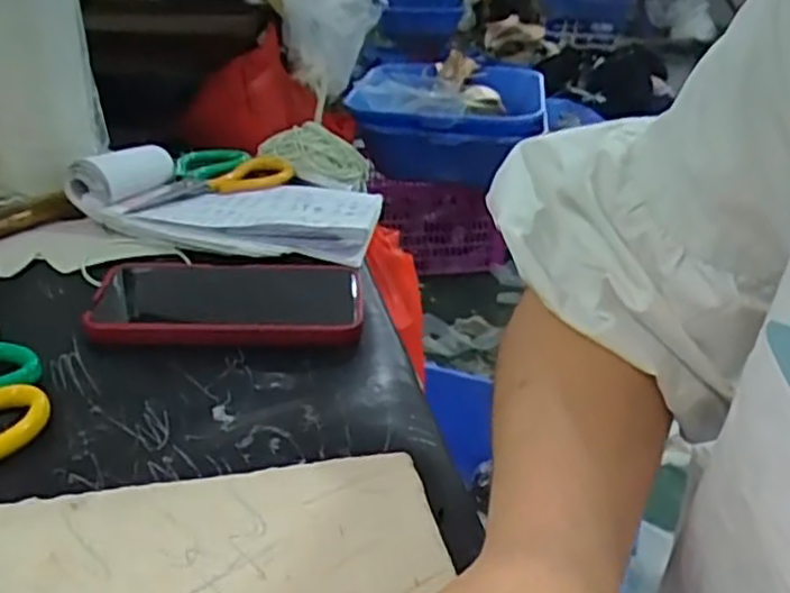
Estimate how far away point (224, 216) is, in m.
0.580
